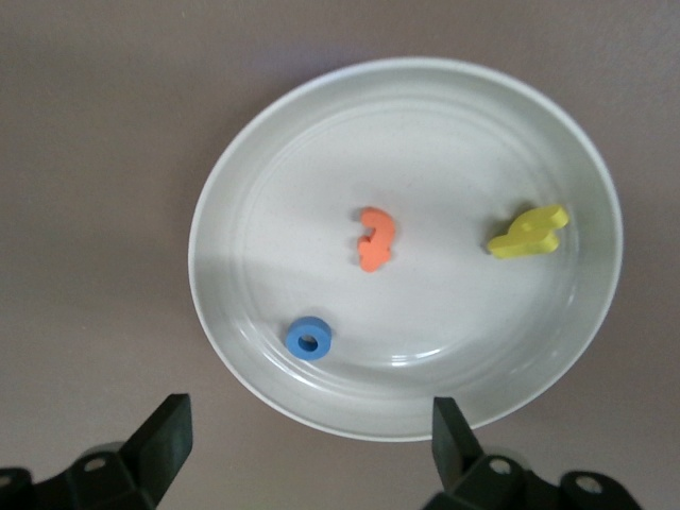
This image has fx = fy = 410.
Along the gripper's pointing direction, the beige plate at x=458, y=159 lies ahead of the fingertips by 3.3cm.
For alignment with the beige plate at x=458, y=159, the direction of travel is right.
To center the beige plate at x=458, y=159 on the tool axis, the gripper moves 6.3cm to the right and 10.0cm up.
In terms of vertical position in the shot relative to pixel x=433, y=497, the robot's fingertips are further up.
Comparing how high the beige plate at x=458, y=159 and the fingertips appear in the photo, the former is higher.
